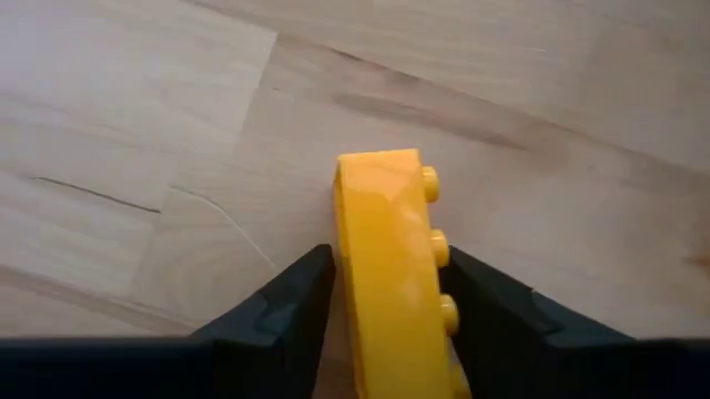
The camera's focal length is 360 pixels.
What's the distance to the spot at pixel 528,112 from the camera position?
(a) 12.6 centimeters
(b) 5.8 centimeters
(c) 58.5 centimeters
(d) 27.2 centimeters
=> (a) 12.6 centimeters
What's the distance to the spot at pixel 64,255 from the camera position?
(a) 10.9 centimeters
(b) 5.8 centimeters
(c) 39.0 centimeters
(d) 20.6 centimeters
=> (a) 10.9 centimeters
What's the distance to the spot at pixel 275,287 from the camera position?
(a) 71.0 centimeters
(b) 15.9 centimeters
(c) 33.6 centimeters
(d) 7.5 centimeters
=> (d) 7.5 centimeters
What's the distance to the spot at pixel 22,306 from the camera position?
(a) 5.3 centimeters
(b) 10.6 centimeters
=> (b) 10.6 centimeters
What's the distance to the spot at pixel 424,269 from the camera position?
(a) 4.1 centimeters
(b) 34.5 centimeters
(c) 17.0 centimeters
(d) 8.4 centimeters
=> (d) 8.4 centimeters
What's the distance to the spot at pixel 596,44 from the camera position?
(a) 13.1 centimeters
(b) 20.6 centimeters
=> (a) 13.1 centimeters
